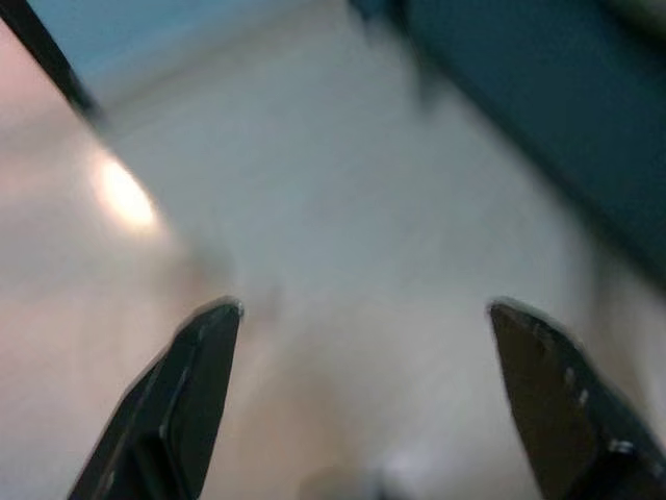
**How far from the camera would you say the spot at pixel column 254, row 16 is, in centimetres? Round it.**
The spot at pixel column 254, row 16 sits about 69 cm away.

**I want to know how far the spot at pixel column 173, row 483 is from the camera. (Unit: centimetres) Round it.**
The depth is 7 cm.

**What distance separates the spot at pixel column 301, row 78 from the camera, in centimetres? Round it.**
Its depth is about 78 cm.

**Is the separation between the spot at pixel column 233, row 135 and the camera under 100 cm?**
yes

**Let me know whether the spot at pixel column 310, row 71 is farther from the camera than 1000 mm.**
no

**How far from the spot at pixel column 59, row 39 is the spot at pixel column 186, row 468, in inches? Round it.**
roughly 25 in

